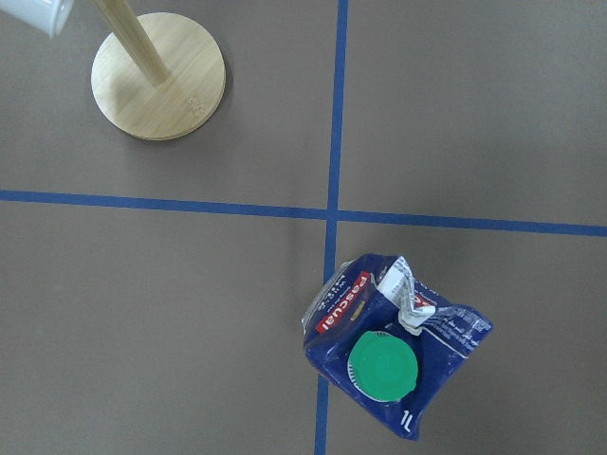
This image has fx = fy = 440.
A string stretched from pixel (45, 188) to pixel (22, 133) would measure 2.4 inches.
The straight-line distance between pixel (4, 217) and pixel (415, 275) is 15.3 inches.
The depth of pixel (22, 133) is 16.6 inches.
